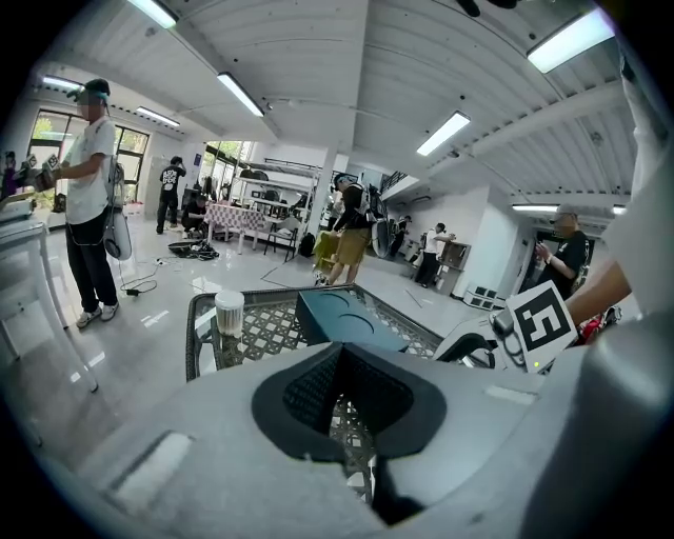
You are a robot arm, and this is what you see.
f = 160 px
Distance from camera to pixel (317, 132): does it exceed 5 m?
nope
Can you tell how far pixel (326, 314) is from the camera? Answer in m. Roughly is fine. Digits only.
0.3
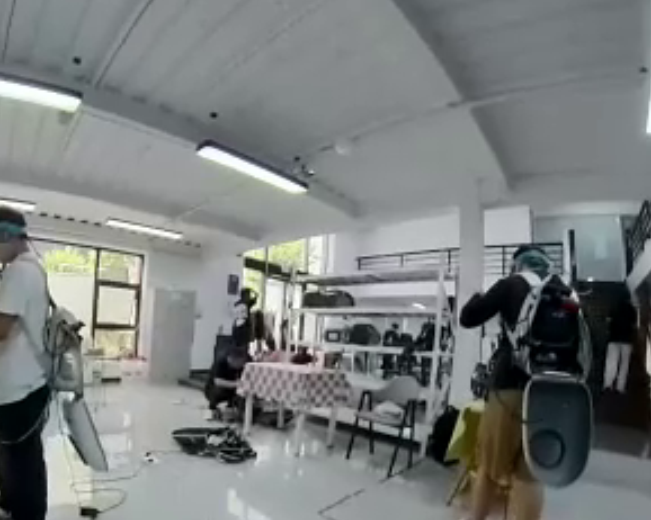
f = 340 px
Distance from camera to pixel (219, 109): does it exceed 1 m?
yep
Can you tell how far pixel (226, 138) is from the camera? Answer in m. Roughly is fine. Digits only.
3.1
